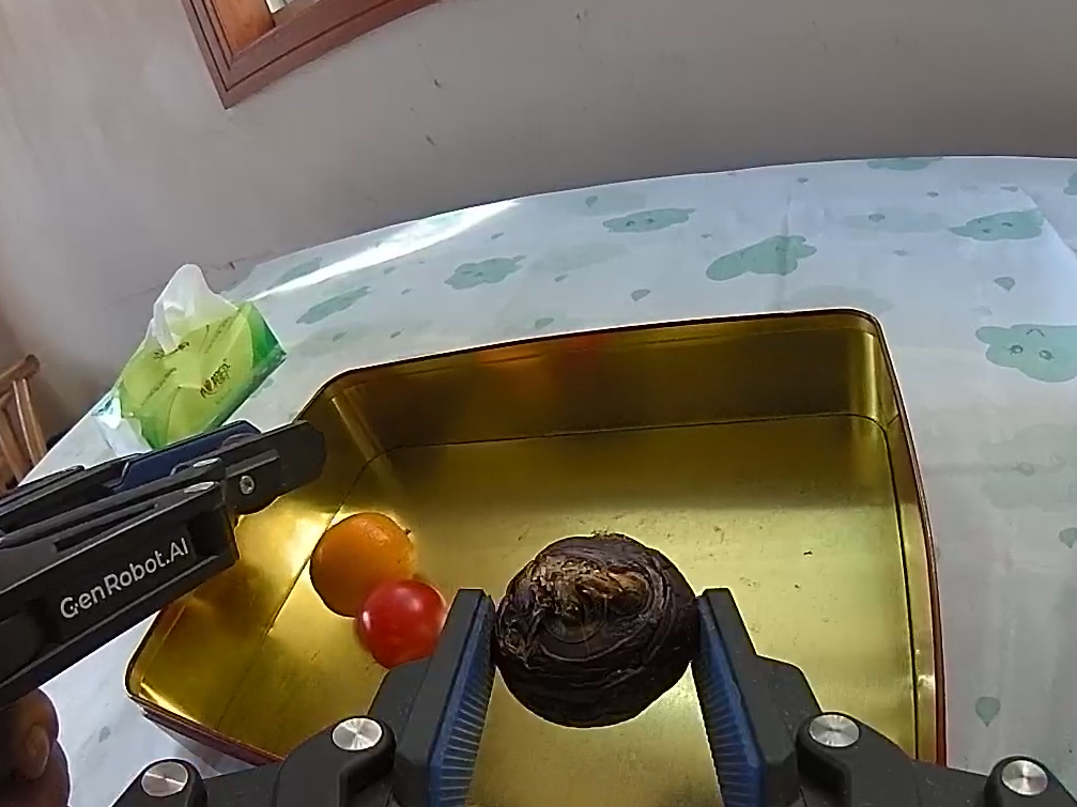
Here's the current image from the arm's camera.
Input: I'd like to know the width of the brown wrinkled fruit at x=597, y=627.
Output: 3.6 centimeters
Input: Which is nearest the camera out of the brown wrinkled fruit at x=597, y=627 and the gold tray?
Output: the brown wrinkled fruit
